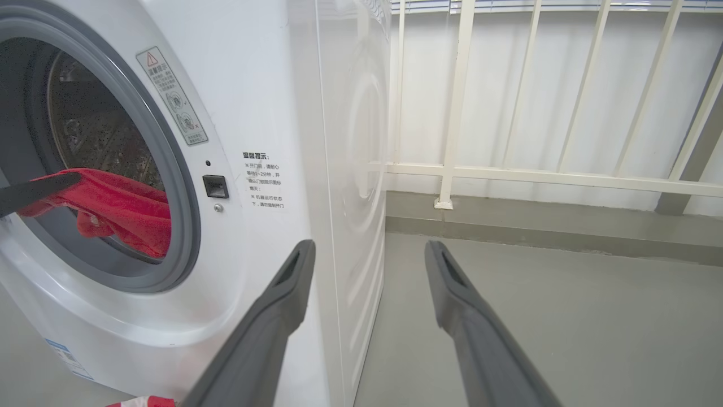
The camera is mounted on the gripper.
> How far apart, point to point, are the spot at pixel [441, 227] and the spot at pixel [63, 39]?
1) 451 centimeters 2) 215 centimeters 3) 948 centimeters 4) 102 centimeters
4
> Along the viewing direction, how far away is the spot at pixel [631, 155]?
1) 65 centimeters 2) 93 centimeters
2
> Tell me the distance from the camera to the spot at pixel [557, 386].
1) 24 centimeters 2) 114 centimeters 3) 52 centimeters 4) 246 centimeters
3
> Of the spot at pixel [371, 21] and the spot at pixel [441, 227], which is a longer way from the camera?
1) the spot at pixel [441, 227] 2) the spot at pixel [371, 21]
1
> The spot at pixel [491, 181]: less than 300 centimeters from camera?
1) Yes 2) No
1
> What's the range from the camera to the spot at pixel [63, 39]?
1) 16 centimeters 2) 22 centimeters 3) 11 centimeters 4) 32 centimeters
2
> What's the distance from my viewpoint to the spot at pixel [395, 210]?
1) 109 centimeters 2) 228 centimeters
1
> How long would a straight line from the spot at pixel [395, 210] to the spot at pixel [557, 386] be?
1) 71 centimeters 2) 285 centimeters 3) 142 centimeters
1
